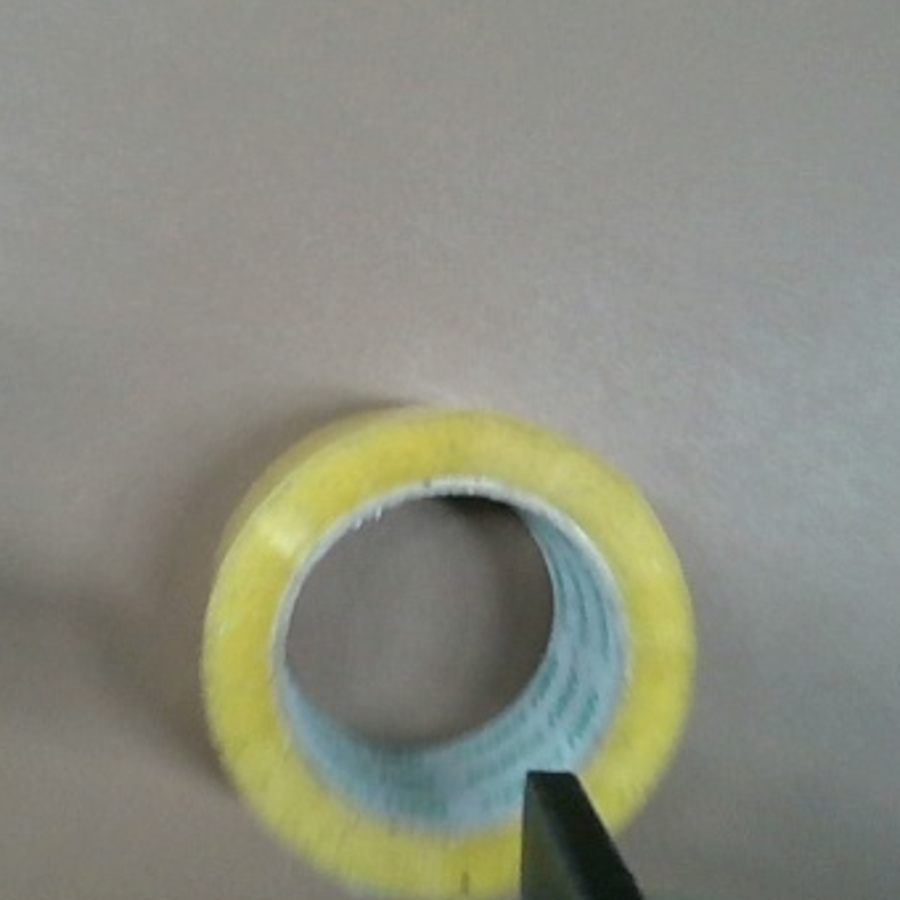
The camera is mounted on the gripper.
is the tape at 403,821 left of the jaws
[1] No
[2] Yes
[1]
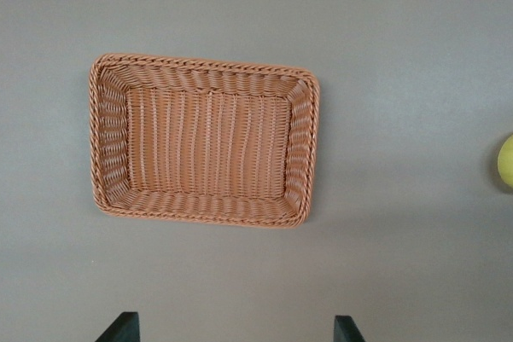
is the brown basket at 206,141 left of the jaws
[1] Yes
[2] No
[1]
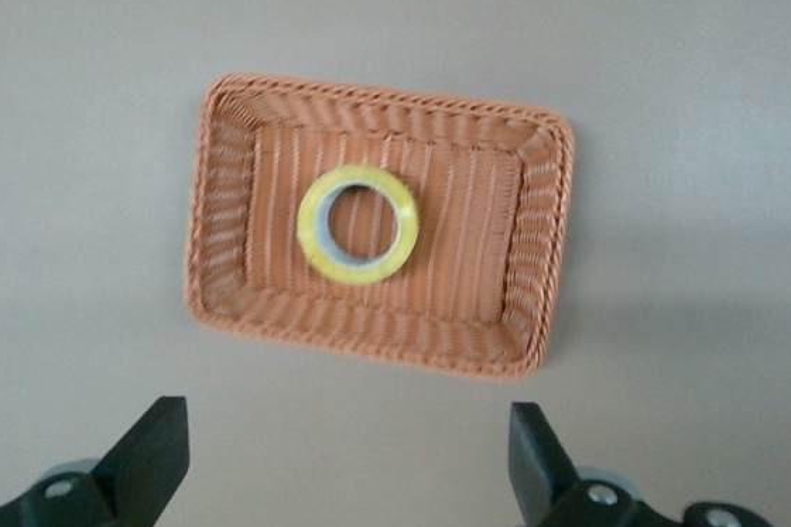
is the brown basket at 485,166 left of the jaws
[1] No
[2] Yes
[1]
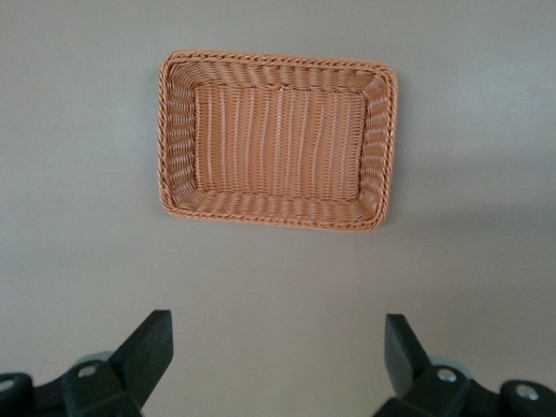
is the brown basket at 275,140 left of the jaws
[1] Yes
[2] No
[1]
